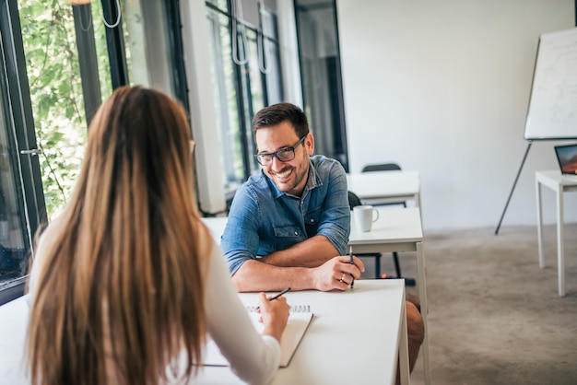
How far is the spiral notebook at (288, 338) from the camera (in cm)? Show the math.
Edge pixels: (202, 365), (309, 305)
Actual size ≈ 29.4 cm
Size in the image = sqrt((309 - 202)^2 + (365 - 305)^2) = 123 px
Focal length ≈ 550 px
Distance = focal length * actual size / size in the image = 550 * 29.4 / 123 = 131.5 cm
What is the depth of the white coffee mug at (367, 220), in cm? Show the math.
Edge pixels: (366, 205), (366, 232)
Actual size ≈ 12.8 cm
Size in the image = 232 - 205 = 27 px
Distance = focal length * actual size / size in the image = 550 * 12.8 / 27 = 260.7 cm
